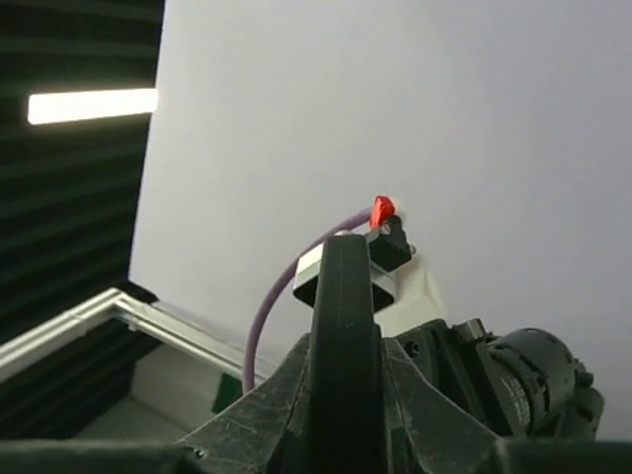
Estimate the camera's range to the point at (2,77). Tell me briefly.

199 centimetres.

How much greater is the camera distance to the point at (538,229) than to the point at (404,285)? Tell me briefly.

Looks like 41 centimetres.

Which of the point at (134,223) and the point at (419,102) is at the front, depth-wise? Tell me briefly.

That would be the point at (419,102).

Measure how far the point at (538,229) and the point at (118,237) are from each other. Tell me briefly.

The distance is about 246 centimetres.

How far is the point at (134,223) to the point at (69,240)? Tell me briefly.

About 40 centimetres apart.

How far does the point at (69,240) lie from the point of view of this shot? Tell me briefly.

253 centimetres from the camera.

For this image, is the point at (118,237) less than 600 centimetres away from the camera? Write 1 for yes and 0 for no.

1

